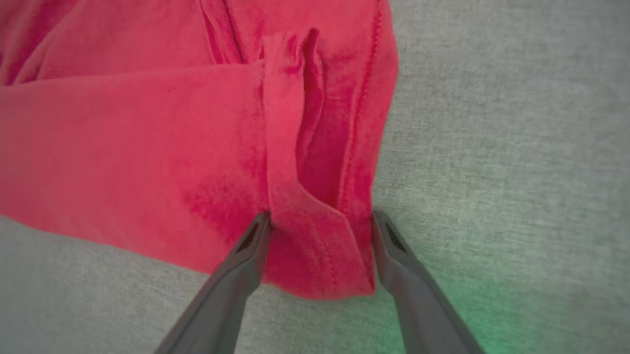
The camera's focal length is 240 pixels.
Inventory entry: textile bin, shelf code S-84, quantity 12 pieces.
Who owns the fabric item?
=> Can't tell from the photo
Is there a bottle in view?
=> No, there is no bottle in view.
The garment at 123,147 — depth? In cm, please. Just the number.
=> 12.6
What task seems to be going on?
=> Folding or handling a cloth item
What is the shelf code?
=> S-84
